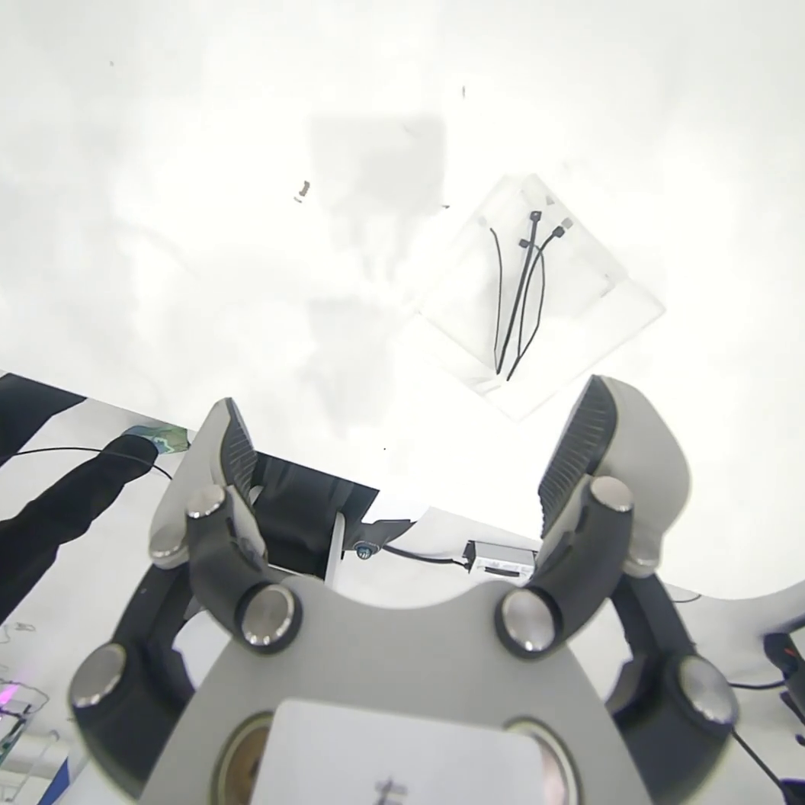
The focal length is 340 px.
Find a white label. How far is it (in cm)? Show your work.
Pixel: (326, 753)
Endpoints: (265, 752), (540, 752)
Size in the image = 540 − 265 = 275 px
Actual size ≈ 3.5 cm
Depth = focal length × actual size ÷ size in the image = 340 × 3.5 ÷ 275 = 4.3 cm
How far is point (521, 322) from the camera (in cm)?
20.9
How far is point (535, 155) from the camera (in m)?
0.165
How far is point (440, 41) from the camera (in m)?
0.147
